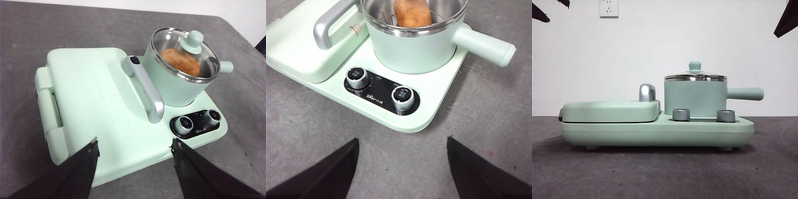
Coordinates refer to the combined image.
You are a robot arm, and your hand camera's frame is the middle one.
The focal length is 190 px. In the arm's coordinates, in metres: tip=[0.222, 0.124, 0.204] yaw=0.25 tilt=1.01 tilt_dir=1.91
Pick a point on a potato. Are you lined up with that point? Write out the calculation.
Potato: at (412, 13)
Going straight down, the gripper lands at: (418, 194)
Offset right in the picture ~ 0.008 m (measured parallel to the ground, though from here the point appears left of the landing spot)
Offset up in the picture ~ 0.216 m
Picture right, in the arm's axes = (cos(yaw), sin(yaw)) = (cos(0.25), sin(0.25)) = (0.969, 0.247)
Picture up, in the arm's axes = (-sin(yaw), cos(yaw)) = (-0.247, 0.969)
Move = offset right * picture right + offset up * picture up = 0.008 * (0.969, 0.247) + 0.216 * (-0.247, 0.969) = (-0.046, 0.211) m
Target = tip + move = (0.222, 0.124) + (-0.046, 0.211) = (0.176, 0.335) m
Distance to move = sqrt((-0.046)**2 + 0.211**2) = 0.216 m
Lined up (within 0.02 m)? 0.216 >= 0.02, so no
